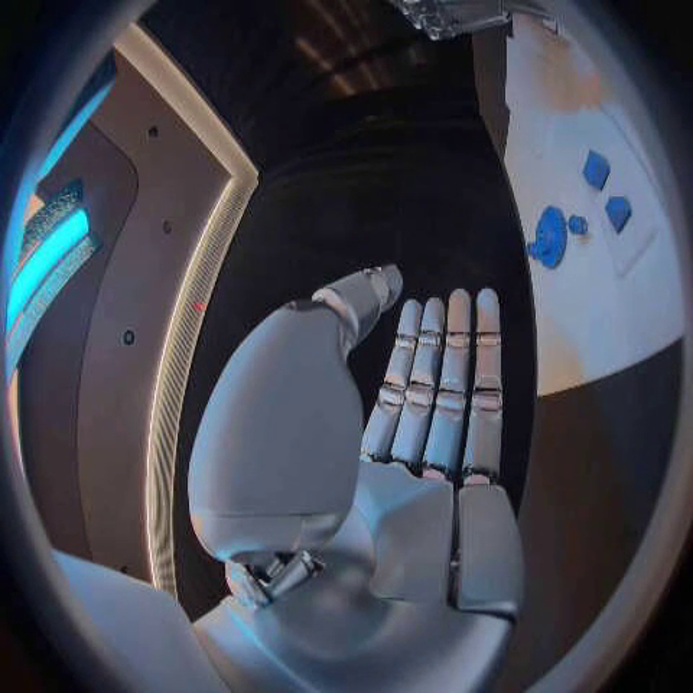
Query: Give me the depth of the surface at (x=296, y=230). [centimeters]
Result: About 95.1cm.
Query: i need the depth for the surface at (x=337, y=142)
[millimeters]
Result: About 1034mm.
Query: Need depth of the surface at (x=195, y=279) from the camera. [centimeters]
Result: About 111.2cm.
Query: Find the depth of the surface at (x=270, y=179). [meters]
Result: About 1.268m.
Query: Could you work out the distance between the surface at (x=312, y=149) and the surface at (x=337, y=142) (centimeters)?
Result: About 21.3cm.
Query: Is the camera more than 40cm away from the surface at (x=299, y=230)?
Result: Yep.
